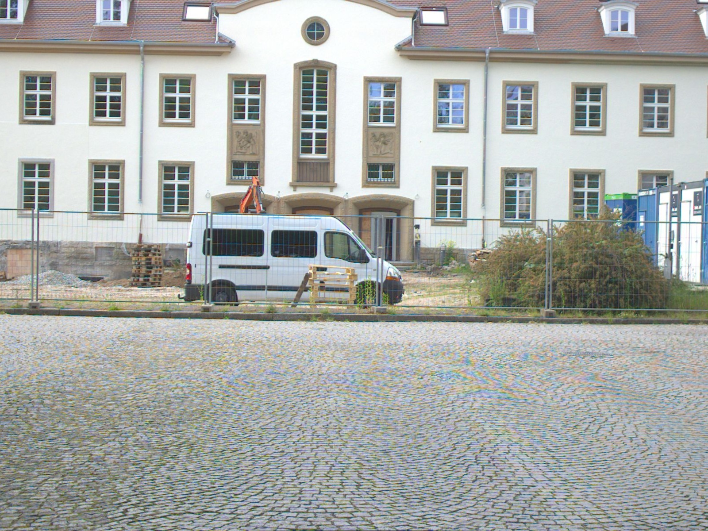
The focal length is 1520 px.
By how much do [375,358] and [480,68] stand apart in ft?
155

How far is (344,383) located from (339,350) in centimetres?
452

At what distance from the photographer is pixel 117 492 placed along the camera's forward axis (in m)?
9.02

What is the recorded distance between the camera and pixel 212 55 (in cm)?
6481

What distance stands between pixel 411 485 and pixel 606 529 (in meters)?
1.55

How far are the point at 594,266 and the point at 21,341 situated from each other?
15.0m

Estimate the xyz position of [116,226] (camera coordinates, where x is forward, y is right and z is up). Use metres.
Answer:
(64.93, -10.16, 1.66)

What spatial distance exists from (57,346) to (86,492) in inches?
438

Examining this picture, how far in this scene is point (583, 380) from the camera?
54.3ft

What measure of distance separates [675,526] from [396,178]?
2242 inches

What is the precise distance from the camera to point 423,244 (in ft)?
213

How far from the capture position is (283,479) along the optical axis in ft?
30.6

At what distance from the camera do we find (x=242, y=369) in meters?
16.9

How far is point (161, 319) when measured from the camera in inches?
1024

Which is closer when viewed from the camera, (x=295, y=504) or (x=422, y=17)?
(x=295, y=504)

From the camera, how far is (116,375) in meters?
16.1

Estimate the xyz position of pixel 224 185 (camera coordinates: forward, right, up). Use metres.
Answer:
(64.95, -5.57, 3.40)

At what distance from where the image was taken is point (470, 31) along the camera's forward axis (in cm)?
6548

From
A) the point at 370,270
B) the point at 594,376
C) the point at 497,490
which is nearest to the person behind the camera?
the point at 497,490

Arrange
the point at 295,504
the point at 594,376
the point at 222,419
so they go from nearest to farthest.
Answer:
the point at 295,504, the point at 222,419, the point at 594,376

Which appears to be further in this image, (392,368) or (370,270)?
(370,270)

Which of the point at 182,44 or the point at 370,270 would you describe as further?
the point at 182,44

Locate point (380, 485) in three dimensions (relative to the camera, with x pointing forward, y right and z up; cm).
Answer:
(918, 16, -132)
